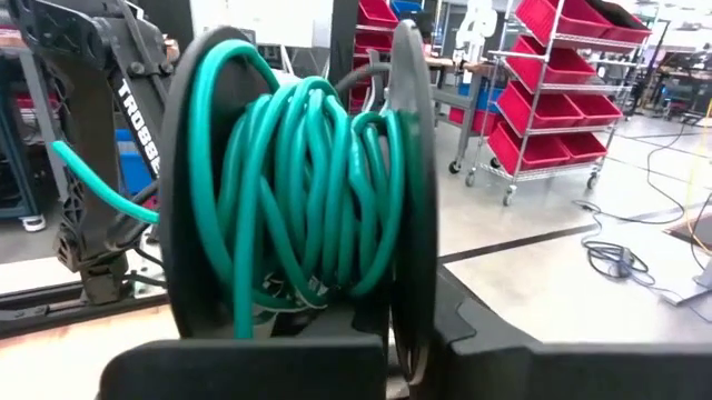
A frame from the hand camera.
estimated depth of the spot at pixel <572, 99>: 292cm
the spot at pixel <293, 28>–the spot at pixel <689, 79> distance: 544cm
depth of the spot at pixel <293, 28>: 436cm
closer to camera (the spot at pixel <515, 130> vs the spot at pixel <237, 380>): The spot at pixel <237, 380>
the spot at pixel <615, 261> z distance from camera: 219cm
